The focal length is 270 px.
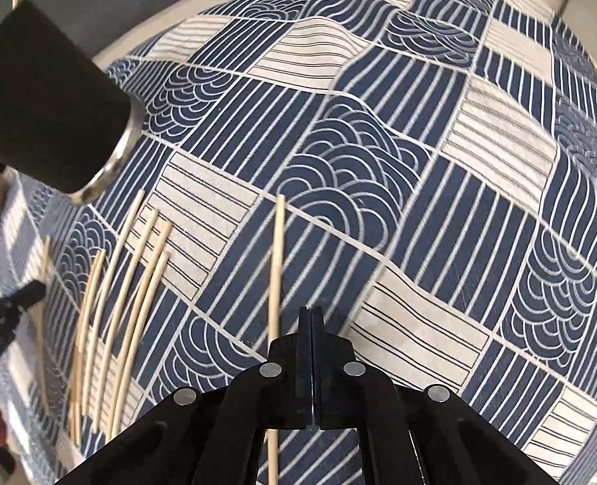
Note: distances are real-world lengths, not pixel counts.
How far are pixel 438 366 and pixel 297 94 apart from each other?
0.179m

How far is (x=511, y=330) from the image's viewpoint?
4.23 inches

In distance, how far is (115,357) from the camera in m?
0.147

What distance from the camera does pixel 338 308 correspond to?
0.129 meters

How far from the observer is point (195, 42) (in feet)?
0.657

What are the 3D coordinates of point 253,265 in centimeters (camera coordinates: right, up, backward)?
(-2.4, -1.2, -14.1)

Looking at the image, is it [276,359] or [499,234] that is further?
[499,234]

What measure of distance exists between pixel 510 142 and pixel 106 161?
0.288 m

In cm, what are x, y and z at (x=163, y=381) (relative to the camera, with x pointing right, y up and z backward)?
(-8.3, -8.4, -13.7)

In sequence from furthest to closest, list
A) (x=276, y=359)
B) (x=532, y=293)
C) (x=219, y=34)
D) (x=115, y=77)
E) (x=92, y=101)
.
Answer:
(x=115, y=77) > (x=219, y=34) > (x=92, y=101) > (x=532, y=293) > (x=276, y=359)

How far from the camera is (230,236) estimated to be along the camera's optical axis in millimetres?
147

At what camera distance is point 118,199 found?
17.3 centimetres

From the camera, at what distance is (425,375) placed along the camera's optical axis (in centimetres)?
11.3

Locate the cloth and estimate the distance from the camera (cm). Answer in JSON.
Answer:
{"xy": [437, 227], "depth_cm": 12.7}

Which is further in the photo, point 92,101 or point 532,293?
point 92,101

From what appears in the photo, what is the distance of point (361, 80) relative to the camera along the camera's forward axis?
0.503 ft

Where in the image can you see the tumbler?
(37,107)

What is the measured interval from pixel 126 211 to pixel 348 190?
15.3 centimetres

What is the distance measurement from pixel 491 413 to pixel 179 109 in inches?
11.30

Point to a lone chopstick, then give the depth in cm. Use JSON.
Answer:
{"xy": [276, 272], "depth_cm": 13.8}
